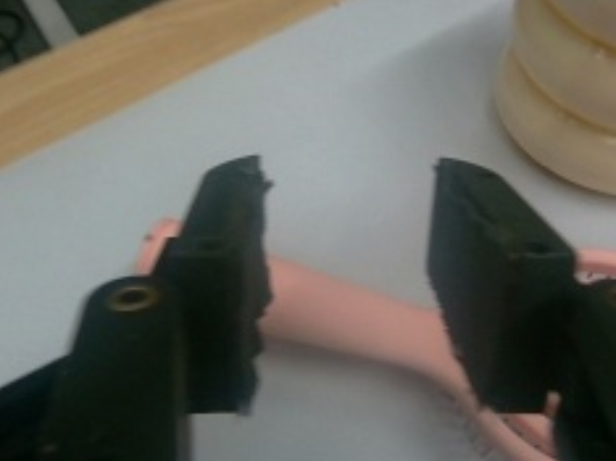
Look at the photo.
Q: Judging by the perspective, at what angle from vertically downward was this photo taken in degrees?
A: 34 degrees
